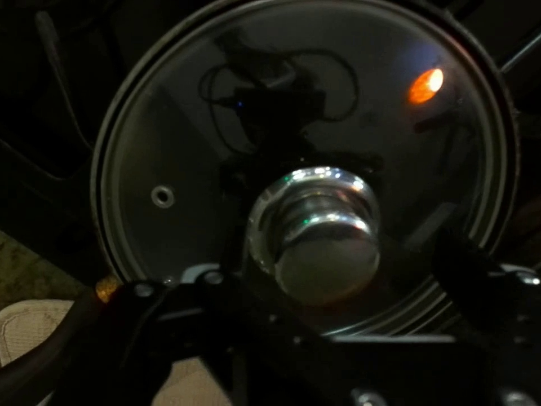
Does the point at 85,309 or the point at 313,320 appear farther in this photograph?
the point at 313,320

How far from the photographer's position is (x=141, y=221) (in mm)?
195

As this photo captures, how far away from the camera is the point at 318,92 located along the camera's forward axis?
176 mm

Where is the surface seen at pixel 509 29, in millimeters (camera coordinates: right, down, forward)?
(155, -113, 272)

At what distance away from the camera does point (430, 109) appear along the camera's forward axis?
182 mm

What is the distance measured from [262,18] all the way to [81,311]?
16.7 centimetres

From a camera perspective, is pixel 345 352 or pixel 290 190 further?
pixel 290 190

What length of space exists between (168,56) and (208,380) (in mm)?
300

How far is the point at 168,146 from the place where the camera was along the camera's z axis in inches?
7.08

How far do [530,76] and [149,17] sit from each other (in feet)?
0.826

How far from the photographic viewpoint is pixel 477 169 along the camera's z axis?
0.642ft

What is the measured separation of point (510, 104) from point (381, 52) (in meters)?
0.061

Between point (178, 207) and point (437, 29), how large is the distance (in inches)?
5.26

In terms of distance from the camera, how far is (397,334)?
9.42 inches

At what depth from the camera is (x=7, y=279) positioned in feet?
1.040

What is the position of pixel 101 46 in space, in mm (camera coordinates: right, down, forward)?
(-101, -93, 244)

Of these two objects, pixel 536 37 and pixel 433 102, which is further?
pixel 536 37

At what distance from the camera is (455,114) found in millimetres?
183

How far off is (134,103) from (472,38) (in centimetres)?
13.8

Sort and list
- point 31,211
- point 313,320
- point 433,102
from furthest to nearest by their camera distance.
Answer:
point 31,211, point 313,320, point 433,102

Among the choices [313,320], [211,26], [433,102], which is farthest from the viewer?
[313,320]

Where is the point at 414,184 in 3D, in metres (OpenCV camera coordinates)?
(0.068, -0.009, 0.198)

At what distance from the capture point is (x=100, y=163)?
17.7 cm
